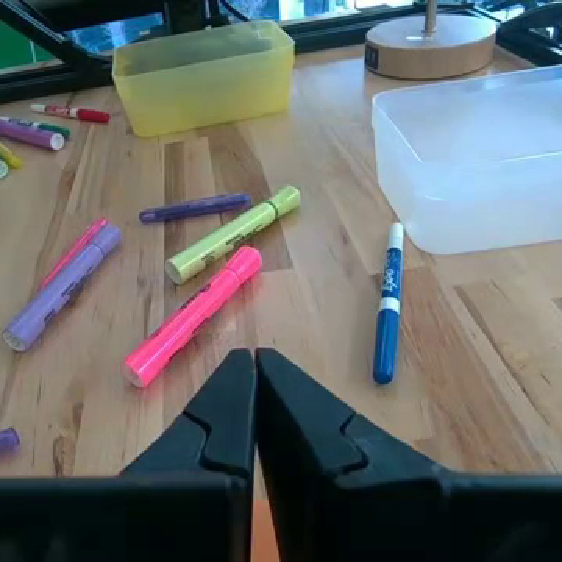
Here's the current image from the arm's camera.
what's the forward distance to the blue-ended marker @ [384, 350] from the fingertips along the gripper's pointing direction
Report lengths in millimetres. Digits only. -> 134
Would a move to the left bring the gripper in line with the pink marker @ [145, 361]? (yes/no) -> Yes
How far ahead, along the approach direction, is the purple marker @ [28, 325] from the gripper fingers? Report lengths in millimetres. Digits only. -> 182
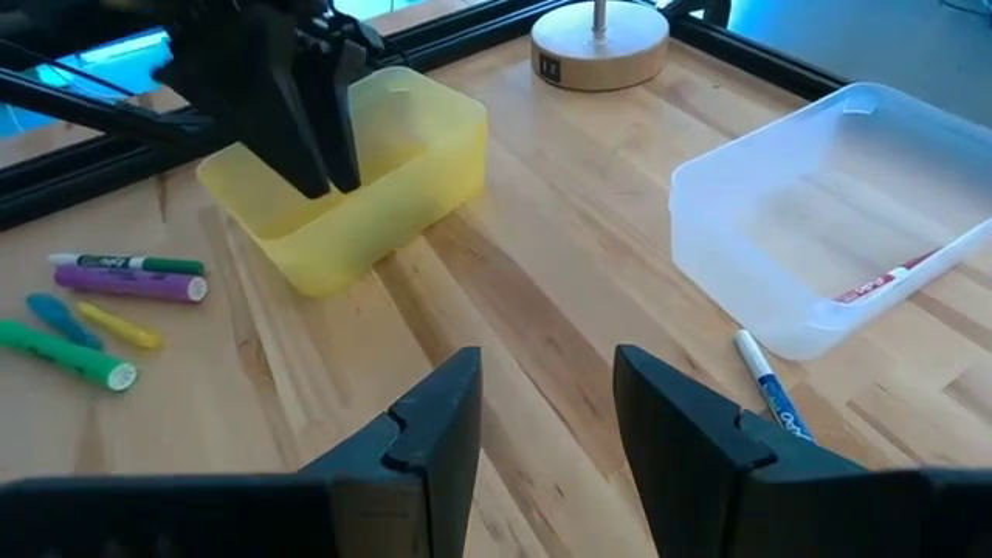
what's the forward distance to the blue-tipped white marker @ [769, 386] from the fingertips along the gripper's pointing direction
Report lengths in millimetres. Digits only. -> 136
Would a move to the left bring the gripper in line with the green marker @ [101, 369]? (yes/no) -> Yes
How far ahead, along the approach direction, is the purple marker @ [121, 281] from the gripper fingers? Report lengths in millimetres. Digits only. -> 244
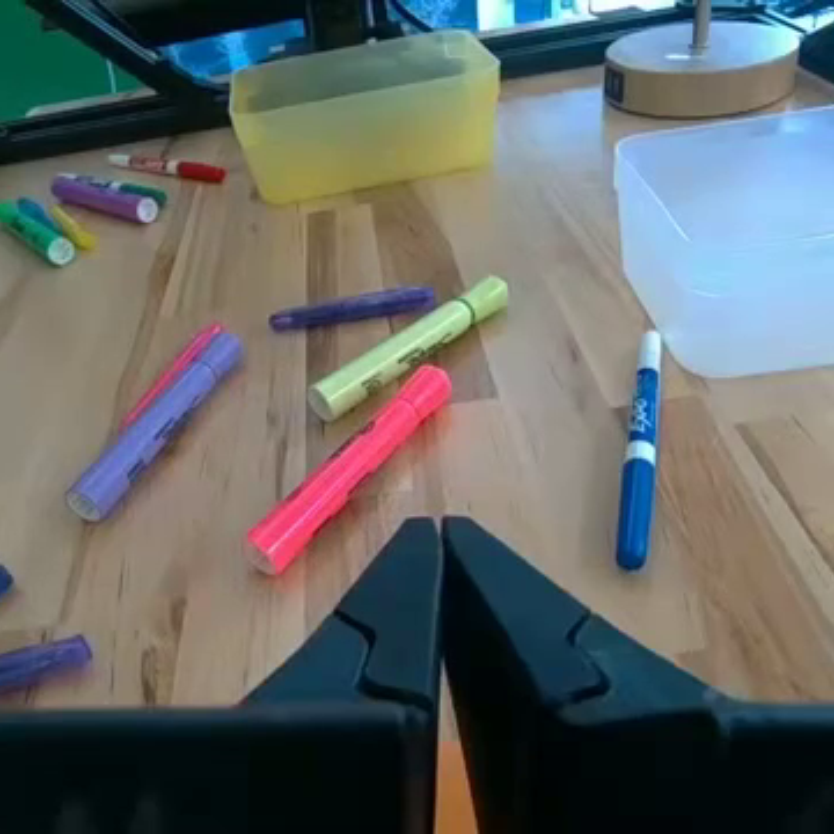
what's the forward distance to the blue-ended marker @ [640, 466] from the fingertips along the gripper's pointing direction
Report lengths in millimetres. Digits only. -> 157
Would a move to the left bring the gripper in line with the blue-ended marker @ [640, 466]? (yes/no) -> No
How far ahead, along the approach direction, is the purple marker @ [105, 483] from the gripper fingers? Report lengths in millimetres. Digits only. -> 182
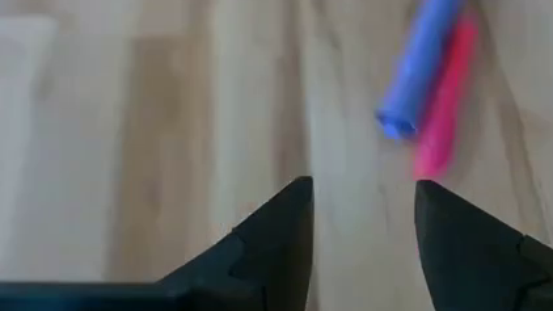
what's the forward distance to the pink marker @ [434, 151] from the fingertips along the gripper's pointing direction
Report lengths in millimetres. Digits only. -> 73
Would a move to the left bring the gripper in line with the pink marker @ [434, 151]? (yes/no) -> No
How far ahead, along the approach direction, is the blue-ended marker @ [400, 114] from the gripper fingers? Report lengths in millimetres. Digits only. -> 77
